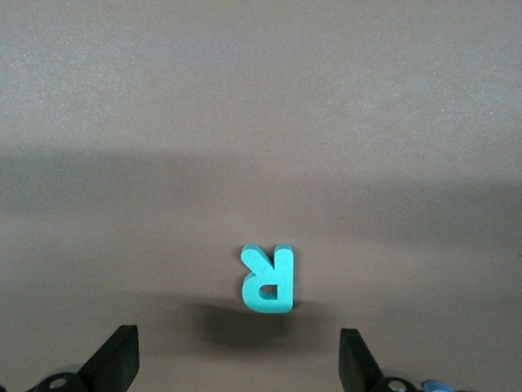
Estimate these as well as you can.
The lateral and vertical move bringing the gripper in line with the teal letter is 18 mm to the right and 33 mm up.
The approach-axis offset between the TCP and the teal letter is 5 mm.
